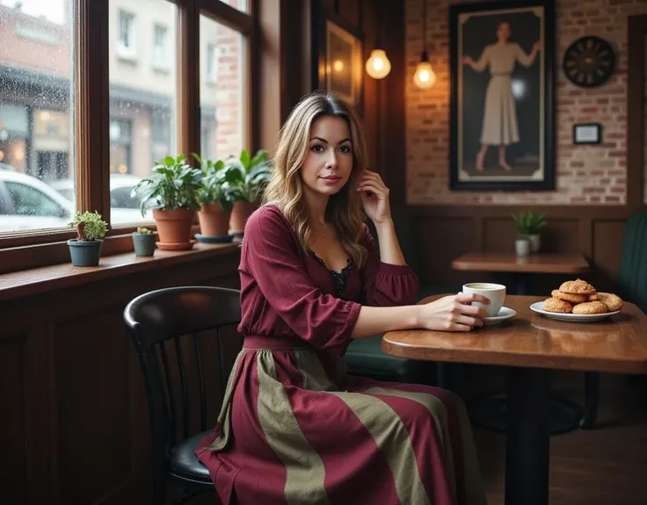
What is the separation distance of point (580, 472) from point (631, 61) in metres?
3.23

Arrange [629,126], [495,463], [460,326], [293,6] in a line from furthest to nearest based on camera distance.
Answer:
[629,126], [293,6], [495,463], [460,326]

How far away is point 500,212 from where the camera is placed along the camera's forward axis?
5578mm

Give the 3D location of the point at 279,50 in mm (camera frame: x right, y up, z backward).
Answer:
(-245, 1118, -3977)

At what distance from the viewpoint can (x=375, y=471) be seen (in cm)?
171

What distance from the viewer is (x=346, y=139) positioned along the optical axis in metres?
2.12

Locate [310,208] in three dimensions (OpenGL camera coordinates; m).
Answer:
(-0.04, 0.13, -2.19)

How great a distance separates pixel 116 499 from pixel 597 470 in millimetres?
2125

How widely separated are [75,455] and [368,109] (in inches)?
148

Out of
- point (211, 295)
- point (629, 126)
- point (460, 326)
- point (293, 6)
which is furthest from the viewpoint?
point (629, 126)

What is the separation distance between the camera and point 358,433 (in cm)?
174

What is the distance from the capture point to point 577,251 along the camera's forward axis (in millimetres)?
5418

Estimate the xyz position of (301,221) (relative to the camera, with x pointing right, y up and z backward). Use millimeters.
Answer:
(-62, 88, -2064)

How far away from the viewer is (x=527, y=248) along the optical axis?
16.4ft

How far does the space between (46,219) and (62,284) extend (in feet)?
1.60

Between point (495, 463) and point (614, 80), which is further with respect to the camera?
point (614, 80)

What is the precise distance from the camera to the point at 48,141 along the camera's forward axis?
8.00 feet

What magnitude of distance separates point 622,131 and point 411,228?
1684 mm

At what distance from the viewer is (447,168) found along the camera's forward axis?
5.68 m

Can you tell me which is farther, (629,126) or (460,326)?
(629,126)

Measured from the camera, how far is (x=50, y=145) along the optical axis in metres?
2.45

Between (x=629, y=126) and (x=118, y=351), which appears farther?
(x=629, y=126)

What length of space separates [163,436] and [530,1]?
463cm
